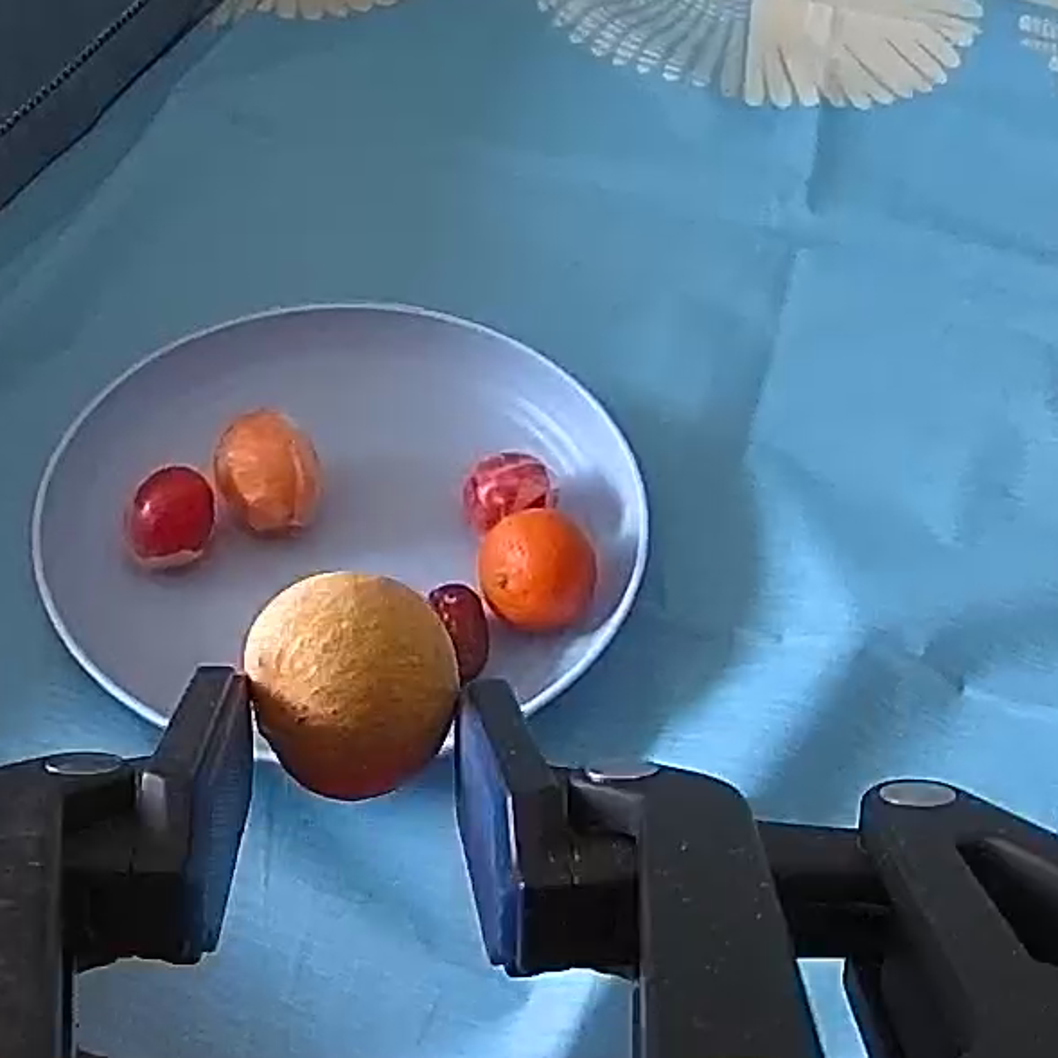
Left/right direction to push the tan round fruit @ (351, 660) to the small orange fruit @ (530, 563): right.
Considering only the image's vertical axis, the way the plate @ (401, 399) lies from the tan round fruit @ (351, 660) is up.
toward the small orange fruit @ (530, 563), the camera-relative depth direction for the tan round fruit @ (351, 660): farther
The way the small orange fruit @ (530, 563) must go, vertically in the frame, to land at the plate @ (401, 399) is up.
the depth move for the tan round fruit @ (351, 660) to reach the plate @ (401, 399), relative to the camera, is farther
